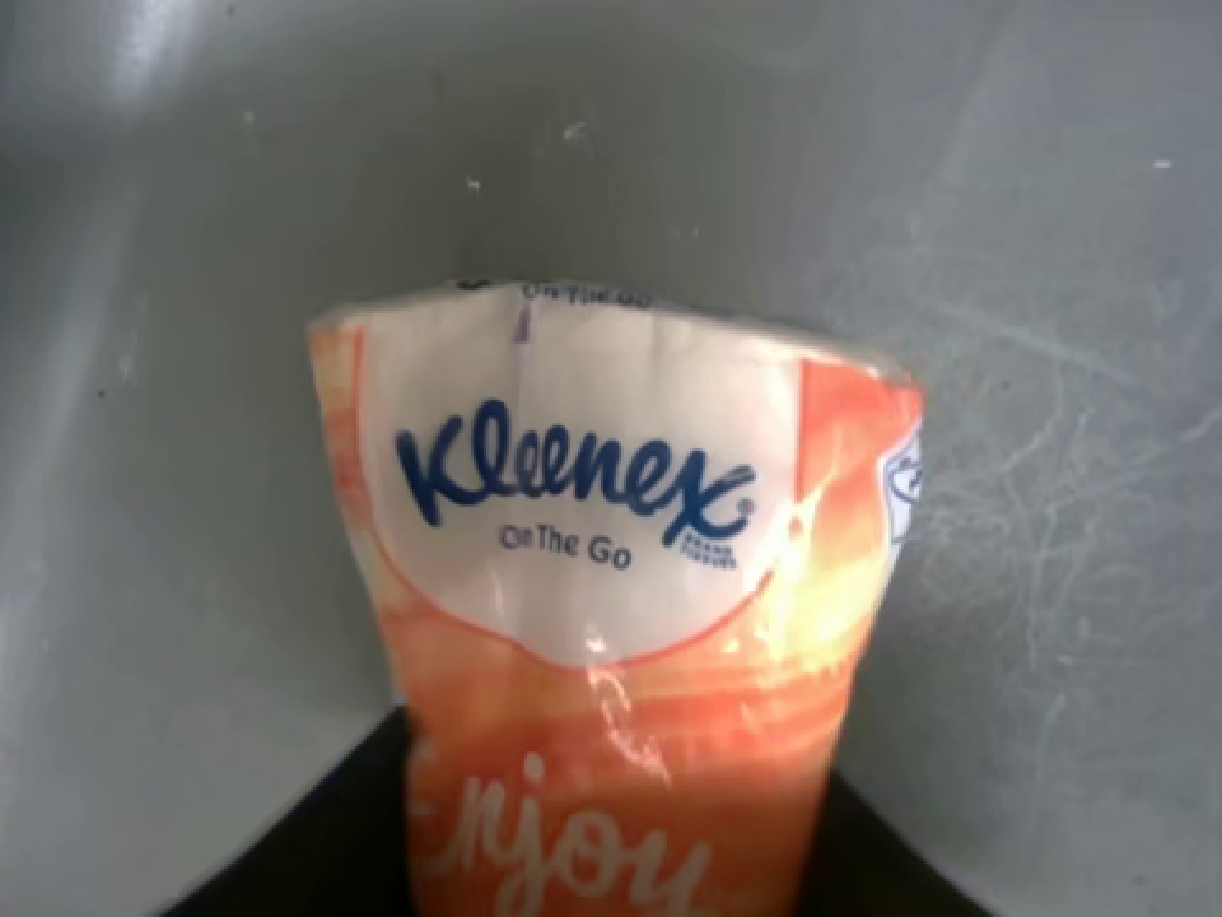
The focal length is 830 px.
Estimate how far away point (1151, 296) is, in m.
0.09
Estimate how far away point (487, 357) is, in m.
0.07
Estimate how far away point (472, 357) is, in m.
0.07
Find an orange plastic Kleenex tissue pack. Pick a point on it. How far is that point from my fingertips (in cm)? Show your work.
Where the fingertips would meet: pixel (580, 754), depth ≈ 9.5 cm
Orange plastic Kleenex tissue pack: pixel (627, 462), depth ≈ 6.5 cm
Ahead = object depth - fingertip depth = 6.5 - 9.5 = -3.0 cm
Right of the fingertips ≈ 0.4 cm
Down from the fingertips ≈ -3.4 cm
Straight-line distance = sqrt(ahead^2 + right^2 + down^2) = sqrt((-3.0)^2 + 0.4^2 + (-3.4)^2) = 4.6 cm
